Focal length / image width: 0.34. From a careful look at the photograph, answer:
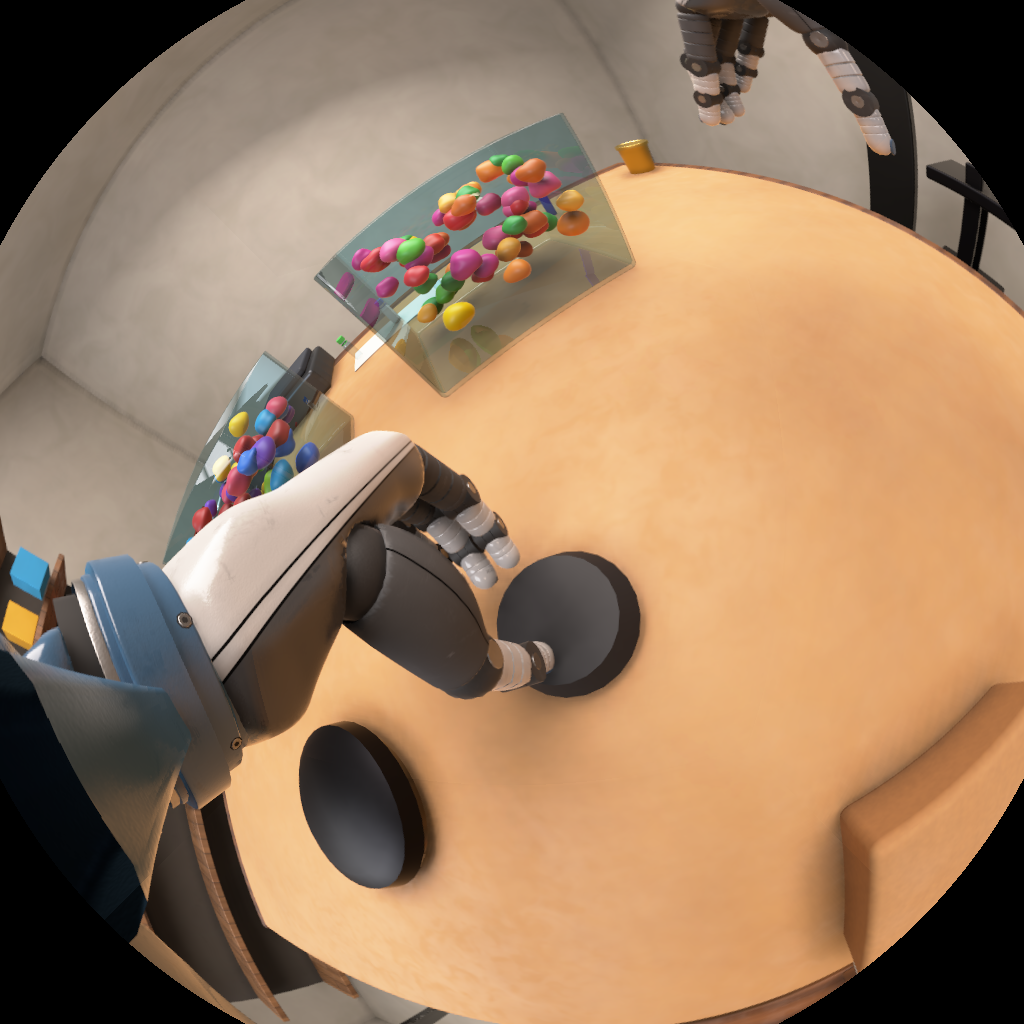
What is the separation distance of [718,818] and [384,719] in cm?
30.7

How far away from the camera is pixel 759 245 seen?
28.5cm

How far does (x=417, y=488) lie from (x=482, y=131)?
2695mm

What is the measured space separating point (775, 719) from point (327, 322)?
2767 millimetres

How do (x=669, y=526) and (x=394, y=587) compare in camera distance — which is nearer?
(x=394, y=587)

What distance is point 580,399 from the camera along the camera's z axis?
330mm

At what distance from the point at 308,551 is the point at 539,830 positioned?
261mm

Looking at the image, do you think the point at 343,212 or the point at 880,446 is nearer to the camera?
the point at 880,446

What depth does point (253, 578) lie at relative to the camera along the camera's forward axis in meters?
0.06

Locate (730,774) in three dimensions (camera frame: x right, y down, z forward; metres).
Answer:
(0.138, 0.166, 0.144)

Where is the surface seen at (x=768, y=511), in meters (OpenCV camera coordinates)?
(0.182, 0.000, 0.200)

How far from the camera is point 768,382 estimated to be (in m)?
0.23

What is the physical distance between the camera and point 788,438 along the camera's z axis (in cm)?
20.7

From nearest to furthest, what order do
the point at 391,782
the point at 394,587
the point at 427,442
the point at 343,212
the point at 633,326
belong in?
the point at 394,587
the point at 391,782
the point at 633,326
the point at 427,442
the point at 343,212

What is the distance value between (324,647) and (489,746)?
0.715 feet

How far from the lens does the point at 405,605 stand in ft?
0.32

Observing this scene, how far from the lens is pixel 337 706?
0.33 meters

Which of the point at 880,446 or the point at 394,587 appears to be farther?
the point at 880,446

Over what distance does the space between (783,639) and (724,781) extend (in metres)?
0.10

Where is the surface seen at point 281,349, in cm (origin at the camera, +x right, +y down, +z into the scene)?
(-167.5, -118.1, 194.9)

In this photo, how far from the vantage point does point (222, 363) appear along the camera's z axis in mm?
1775

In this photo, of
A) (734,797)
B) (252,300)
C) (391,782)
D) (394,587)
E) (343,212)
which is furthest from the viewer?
(252,300)

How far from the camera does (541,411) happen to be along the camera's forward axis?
35.0 cm
